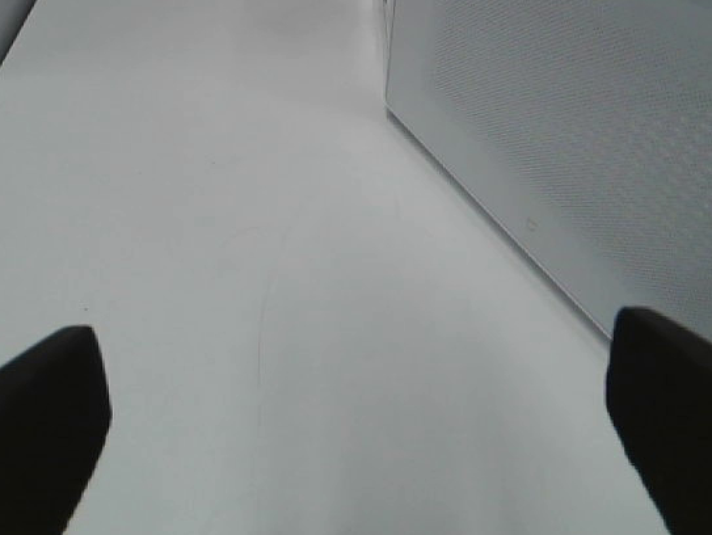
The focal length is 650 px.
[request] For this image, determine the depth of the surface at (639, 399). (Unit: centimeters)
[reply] Roughly 11.4cm.
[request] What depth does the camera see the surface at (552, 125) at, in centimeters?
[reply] Roughly 36.9cm.
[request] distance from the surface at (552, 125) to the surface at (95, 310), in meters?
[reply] Roughly 0.302m.
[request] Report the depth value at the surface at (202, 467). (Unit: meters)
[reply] Roughly 0.359m.
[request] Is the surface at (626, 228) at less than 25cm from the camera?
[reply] No.
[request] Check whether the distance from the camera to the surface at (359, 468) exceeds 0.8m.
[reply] No.
